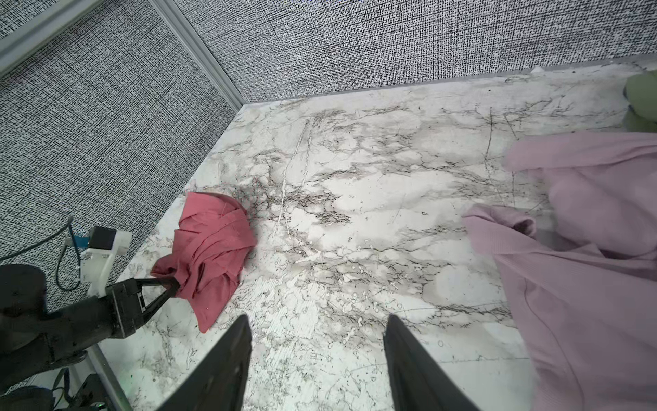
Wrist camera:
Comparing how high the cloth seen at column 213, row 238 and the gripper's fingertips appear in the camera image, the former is higher.
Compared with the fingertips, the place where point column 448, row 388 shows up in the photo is lower.
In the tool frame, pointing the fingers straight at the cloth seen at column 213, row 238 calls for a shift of 0.18 m to the left and 0.15 m down.
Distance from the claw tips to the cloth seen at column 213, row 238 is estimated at 0.35 m.
